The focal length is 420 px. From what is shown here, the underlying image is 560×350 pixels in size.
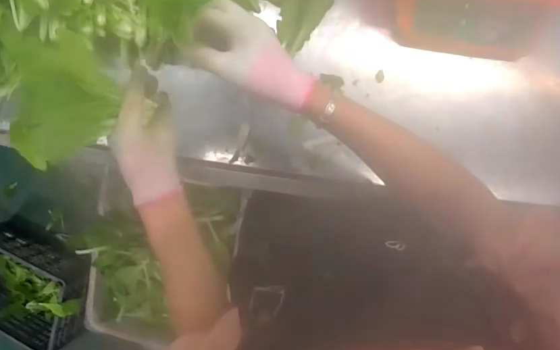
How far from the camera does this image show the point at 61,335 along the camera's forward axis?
1162 mm

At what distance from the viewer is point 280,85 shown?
1.282 ft

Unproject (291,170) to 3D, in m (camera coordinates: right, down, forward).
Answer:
(0.015, -0.006, 0.551)

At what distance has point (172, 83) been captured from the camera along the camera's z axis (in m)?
0.581

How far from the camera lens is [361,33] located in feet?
1.816

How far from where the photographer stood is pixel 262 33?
393mm

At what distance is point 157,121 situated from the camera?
0.440 metres

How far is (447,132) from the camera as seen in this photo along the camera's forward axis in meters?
0.542

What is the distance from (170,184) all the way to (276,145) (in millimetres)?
174

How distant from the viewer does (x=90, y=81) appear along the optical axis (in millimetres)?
384

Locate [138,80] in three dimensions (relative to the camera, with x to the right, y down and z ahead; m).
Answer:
(-0.148, -0.101, 0.416)

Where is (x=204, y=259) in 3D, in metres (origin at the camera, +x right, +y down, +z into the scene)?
(-0.080, 0.093, 0.448)

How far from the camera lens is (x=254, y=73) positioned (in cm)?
38.2
